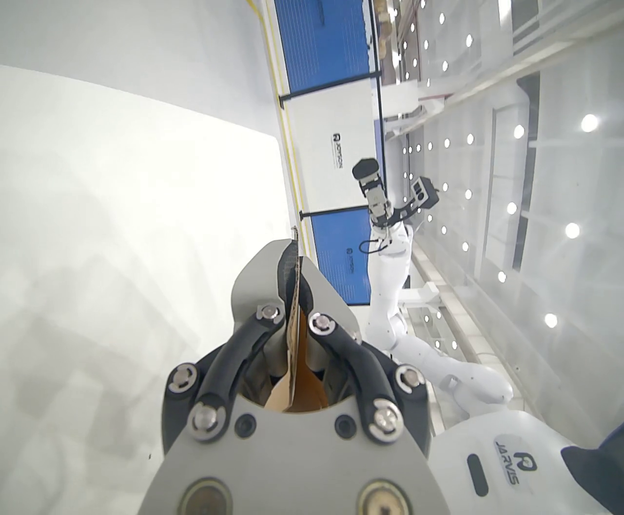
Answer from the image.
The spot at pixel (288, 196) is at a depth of 2.86 meters.
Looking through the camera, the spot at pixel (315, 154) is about 2.96 meters away.
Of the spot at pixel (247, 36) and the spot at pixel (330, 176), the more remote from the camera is the spot at pixel (330, 176).
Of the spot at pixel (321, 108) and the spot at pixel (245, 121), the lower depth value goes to the spot at pixel (245, 121).
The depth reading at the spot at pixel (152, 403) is 0.23 meters.
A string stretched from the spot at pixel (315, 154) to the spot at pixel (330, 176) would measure 0.34 meters.
